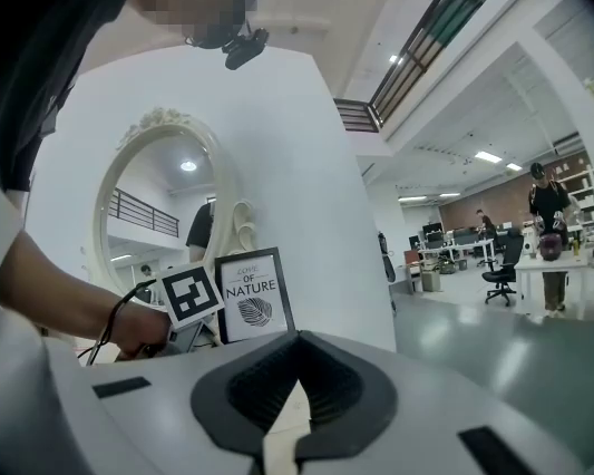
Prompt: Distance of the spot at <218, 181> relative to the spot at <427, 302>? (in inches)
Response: It comes to 139.8 in.

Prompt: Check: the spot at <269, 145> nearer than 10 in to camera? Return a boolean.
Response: False

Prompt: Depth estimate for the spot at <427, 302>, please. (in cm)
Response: 245.9 cm from the camera.

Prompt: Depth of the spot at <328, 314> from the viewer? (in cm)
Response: The camera is 43.1 cm from the spot at <328, 314>.

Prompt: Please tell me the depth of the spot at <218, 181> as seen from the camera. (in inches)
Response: 16.4 in, roughly.

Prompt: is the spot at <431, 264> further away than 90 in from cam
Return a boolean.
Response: True

